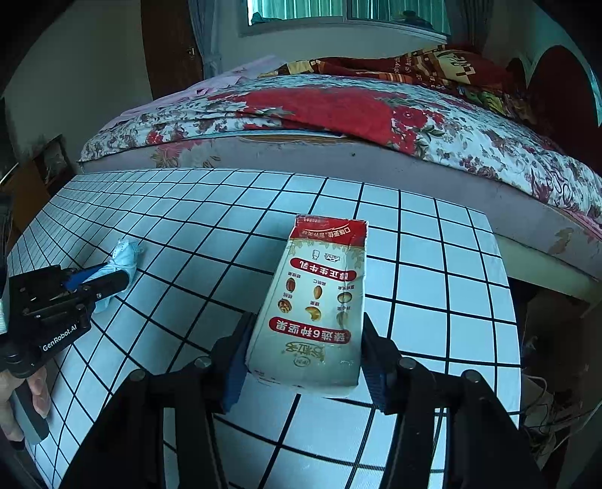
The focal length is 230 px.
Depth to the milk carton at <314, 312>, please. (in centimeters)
around 10.6 cm
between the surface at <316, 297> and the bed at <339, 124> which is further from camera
the bed at <339, 124>
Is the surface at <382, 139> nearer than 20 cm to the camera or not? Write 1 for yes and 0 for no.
0
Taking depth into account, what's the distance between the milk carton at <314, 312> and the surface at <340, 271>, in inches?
around 1.1 in
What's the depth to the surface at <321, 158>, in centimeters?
around 31.8 cm
